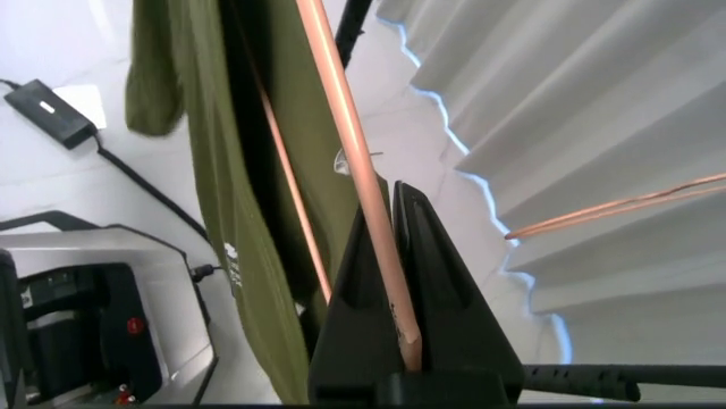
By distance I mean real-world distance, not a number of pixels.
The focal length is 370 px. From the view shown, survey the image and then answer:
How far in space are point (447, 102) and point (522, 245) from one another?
63.5 centimetres

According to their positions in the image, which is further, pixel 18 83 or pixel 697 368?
pixel 18 83

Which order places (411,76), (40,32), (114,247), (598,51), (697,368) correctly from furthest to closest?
(411,76) → (40,32) → (598,51) → (114,247) → (697,368)

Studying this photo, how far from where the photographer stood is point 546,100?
1090 millimetres

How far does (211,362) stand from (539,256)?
101.7 centimetres

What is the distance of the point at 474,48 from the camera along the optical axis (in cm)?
130.2

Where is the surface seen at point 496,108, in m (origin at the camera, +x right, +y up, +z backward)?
(0.475, 0.336, -1.284)

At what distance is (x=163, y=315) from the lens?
74.1cm

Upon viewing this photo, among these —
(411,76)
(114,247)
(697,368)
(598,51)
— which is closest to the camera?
(697,368)

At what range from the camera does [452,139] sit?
1.494 metres

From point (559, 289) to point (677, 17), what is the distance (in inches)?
31.53

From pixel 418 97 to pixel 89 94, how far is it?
1.147 meters

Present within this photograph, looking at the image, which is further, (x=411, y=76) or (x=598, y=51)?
(x=411, y=76)

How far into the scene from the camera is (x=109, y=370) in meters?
0.739

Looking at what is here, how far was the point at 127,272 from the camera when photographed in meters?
0.748

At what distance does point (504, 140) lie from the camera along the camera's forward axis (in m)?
1.265

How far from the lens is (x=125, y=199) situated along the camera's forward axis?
1.016m

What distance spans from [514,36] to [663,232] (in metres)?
0.695

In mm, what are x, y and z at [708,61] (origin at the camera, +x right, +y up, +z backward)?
(724, 296, -755)

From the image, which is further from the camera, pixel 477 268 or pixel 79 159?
pixel 477 268

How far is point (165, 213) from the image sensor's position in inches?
41.22

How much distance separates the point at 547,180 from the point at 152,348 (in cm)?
115.9

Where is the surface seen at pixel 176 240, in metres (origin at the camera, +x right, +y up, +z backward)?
(-0.522, -0.102, -1.035)
